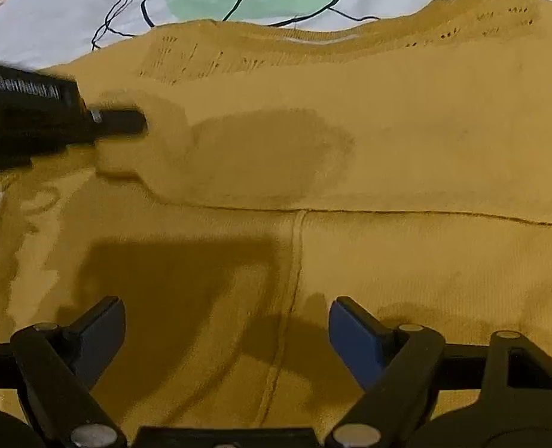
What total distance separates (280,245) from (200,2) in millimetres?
252

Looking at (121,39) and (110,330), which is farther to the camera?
(121,39)

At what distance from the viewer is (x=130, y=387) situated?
17.3 centimetres

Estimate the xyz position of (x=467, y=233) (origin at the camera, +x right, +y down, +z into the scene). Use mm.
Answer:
(80, 5, 172)

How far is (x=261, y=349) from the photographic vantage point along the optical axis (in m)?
0.17

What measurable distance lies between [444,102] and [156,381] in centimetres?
18.6

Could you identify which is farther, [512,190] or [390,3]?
[390,3]

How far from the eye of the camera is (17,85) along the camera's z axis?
137 mm

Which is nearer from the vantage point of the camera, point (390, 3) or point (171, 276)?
point (171, 276)

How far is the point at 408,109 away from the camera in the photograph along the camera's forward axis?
20.9 cm

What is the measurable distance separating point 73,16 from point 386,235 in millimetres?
397

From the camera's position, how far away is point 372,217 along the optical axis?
7.40 inches

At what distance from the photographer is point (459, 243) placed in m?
0.17

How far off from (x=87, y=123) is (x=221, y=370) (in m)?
0.12

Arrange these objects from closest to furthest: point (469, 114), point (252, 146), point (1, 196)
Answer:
point (469, 114), point (252, 146), point (1, 196)

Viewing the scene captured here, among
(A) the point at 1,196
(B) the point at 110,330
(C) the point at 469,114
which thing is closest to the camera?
(B) the point at 110,330

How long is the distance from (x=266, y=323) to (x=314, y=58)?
0.519 ft

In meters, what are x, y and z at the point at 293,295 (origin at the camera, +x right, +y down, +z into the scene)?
(0.008, 0.029, 0.180)

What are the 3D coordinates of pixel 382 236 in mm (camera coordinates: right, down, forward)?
(45, 6, 183)

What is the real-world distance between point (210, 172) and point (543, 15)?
0.744 ft

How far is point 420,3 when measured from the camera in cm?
25.9

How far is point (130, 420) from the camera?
0.17 meters

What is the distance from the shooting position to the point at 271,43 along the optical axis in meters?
0.27
